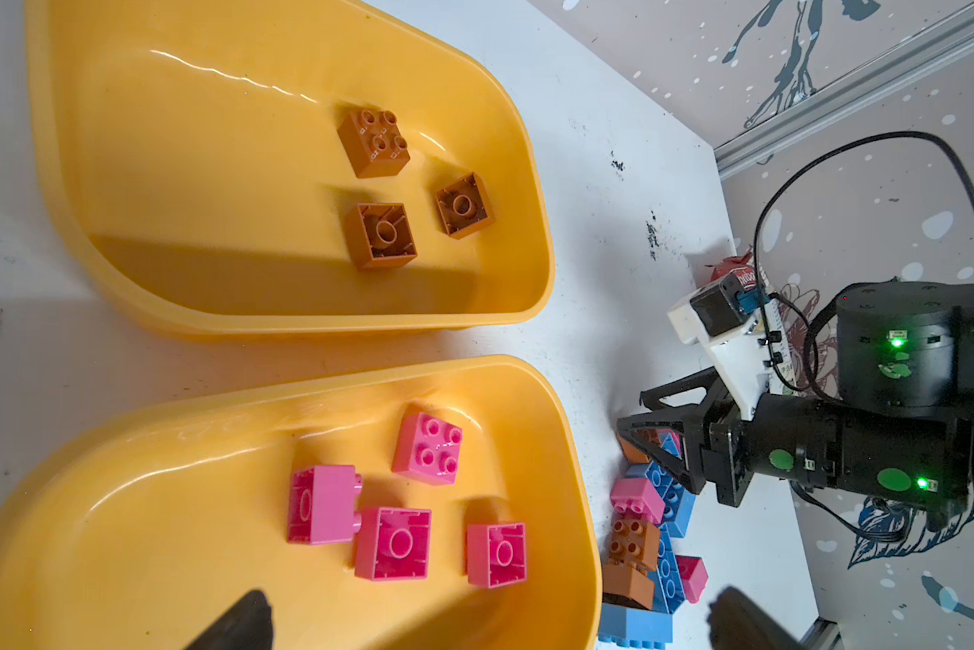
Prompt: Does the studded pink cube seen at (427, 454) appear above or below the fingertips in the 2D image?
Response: In the 2D image, the studded pink cube seen at (427, 454) is above the fingertips.

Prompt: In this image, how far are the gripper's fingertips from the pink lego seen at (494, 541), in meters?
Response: Around 0.191 meters, I'd say.

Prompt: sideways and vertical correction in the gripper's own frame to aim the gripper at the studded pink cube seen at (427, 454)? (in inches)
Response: Move 1.4 inches left and 2.9 inches down.

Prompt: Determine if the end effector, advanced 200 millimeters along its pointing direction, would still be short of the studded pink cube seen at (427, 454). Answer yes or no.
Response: no

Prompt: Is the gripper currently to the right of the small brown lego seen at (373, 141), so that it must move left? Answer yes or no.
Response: yes

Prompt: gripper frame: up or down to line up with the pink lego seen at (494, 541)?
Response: Move the gripper down.

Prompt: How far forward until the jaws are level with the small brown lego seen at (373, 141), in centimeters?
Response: About 23.2 centimeters, forward only.

